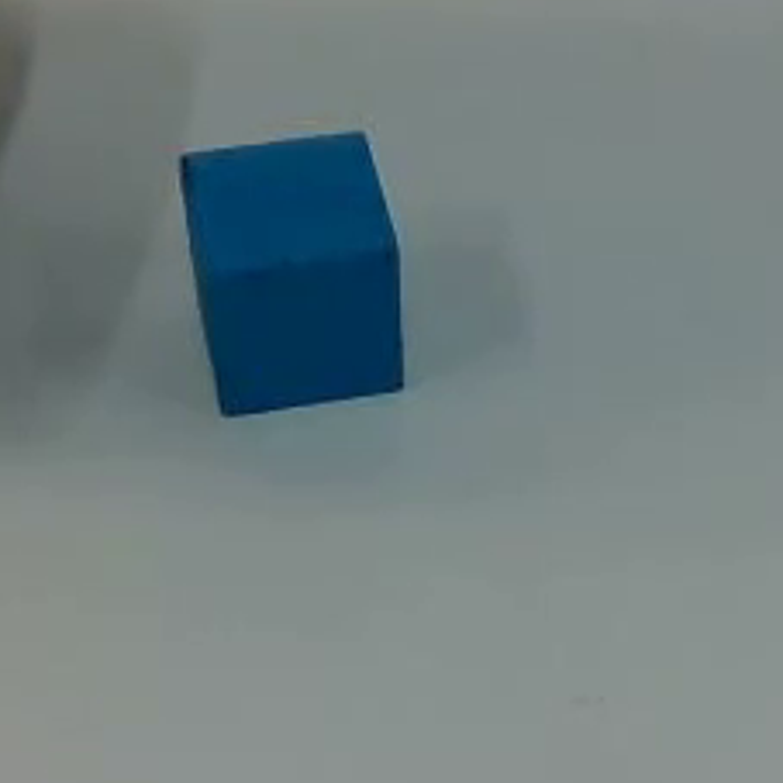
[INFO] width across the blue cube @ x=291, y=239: 4.9 centimetres
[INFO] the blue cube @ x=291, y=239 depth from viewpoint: 51.5 centimetres
